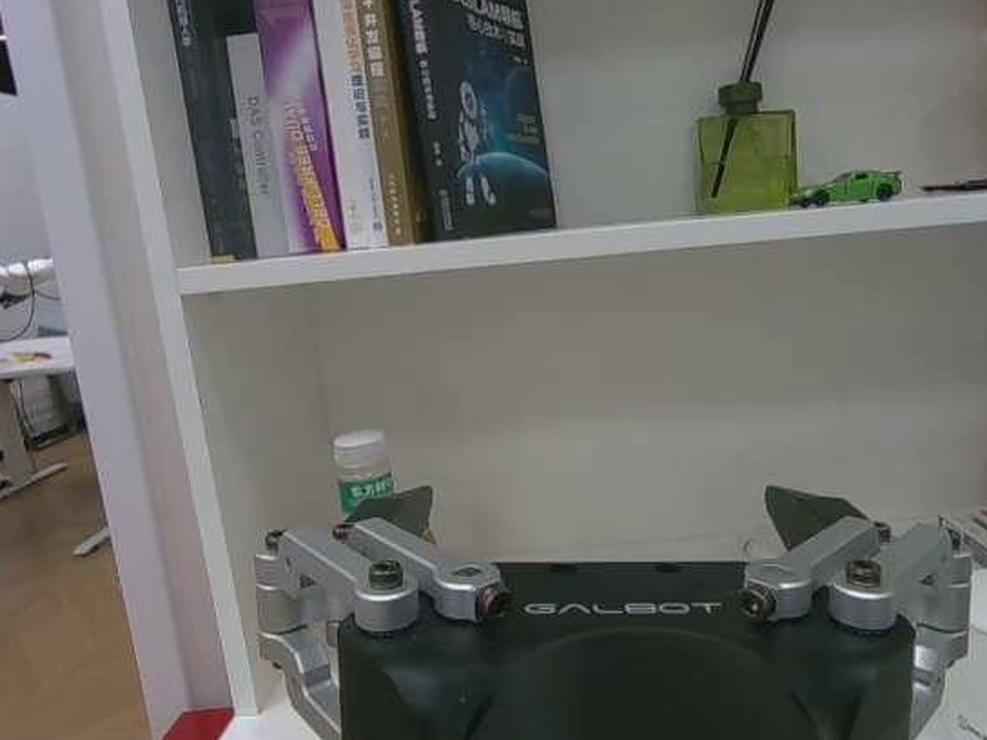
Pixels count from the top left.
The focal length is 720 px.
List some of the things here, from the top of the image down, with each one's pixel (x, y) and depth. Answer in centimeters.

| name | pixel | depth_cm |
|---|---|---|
| white book | [256, 140] | 54.3 |
| green glass diffuser bottle | [748, 160] | 66.4 |
| green toy car | [850, 187] | 50.4 |
| white capped bottle | [361, 459] | 53.4 |

